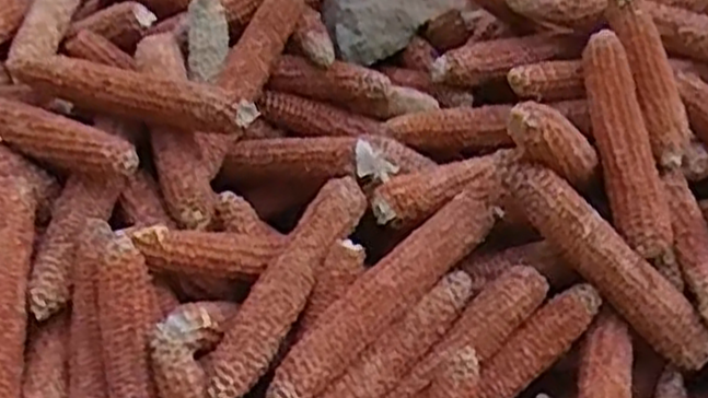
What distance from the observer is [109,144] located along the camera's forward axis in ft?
1.776

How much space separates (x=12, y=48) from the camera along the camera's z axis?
2.045 feet

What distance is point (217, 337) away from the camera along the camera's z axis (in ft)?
1.669

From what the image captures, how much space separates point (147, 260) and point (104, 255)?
0.079 ft

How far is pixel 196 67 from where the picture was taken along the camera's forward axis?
0.640 m

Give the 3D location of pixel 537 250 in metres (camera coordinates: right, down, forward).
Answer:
(0.118, 0.033, 0.547)

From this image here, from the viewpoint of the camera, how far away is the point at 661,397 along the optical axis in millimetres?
529

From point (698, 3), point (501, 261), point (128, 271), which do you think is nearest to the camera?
point (128, 271)

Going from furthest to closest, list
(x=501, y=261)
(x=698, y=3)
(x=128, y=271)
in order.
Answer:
(x=698, y=3)
(x=501, y=261)
(x=128, y=271)

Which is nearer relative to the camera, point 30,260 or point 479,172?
point 30,260

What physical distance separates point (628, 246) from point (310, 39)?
281 millimetres

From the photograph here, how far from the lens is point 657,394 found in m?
0.531

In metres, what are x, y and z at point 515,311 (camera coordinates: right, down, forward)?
(0.097, 0.067, 0.512)

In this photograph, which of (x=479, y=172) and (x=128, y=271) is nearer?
(x=128, y=271)

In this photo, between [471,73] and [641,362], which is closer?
[641,362]

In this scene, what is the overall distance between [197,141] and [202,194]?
49mm

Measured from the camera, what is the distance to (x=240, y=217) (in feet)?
1.895

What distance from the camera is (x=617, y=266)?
1.674 ft

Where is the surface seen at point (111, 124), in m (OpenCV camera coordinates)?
(-0.166, -0.051, 0.597)

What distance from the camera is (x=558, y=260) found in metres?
0.535

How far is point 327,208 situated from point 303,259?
0.126ft

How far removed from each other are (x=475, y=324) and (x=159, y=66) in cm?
29.6

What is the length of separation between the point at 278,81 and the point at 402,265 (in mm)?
201
